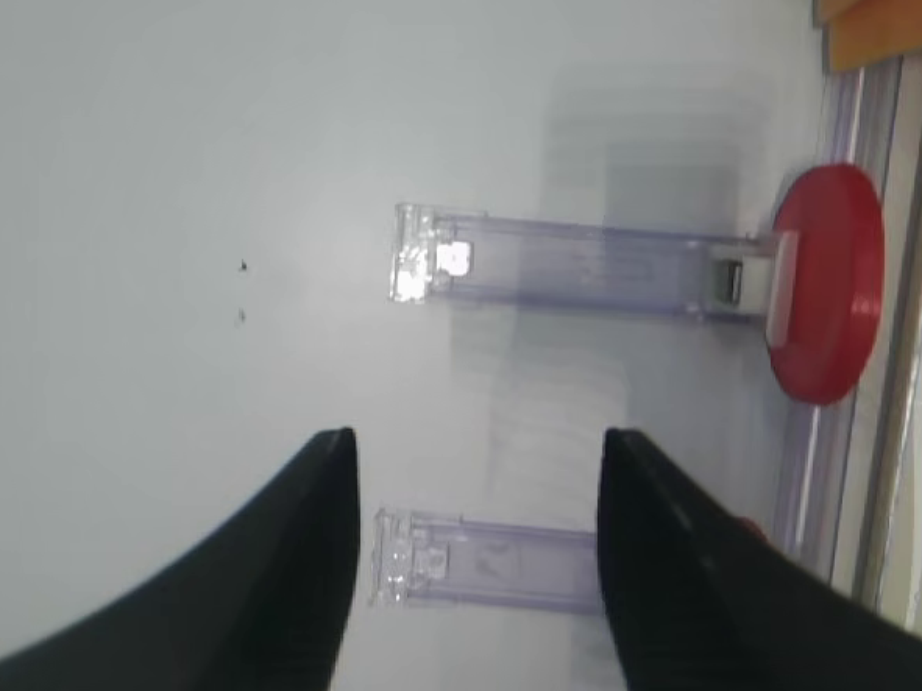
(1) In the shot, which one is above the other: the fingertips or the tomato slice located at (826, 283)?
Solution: The tomato slice located at (826, 283)
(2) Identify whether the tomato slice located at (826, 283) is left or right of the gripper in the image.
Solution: Right
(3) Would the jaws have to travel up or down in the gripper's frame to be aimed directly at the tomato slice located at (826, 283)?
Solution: Down
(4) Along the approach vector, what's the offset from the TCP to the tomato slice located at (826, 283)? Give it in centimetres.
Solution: 12.8 centimetres
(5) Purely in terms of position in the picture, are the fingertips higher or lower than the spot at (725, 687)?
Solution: Higher
